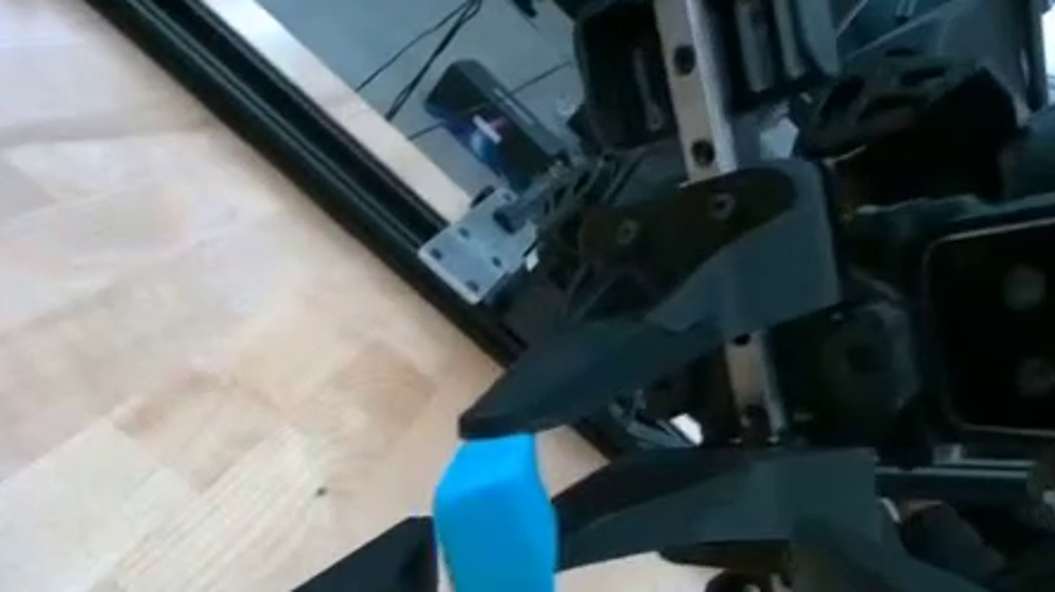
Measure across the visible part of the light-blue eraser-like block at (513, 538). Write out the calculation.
Actual span ≈ 1.5 cm
Edges: (444, 558), (554, 527)
Span in pixels = √((554 − 444)² + (558 − 527)²) = 114 px
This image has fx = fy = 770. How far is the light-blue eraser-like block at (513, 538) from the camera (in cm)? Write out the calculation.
Depth = focal length × actual span ÷ span in pixels = 770 × 1.5 ÷ 114 = 10.1 cm
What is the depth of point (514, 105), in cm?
308.8
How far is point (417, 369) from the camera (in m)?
0.44
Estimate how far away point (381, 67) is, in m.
3.02
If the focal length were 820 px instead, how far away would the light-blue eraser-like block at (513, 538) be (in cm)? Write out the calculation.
Depth = focal length × actual span ÷ span in pixels = 820 × 1.5 ÷ 114 = 10.8 cm
